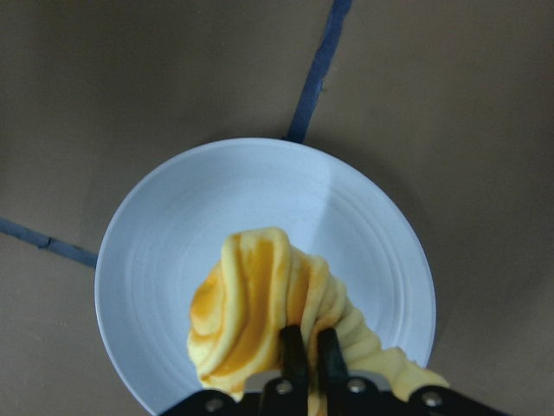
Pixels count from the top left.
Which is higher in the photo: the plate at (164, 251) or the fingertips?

The plate at (164, 251).

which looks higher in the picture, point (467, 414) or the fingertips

The fingertips.

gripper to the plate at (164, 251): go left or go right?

Left.

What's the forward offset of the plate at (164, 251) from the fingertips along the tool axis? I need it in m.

0.097 meters.

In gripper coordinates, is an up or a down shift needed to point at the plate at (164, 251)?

Up.

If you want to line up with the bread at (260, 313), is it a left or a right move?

Left.

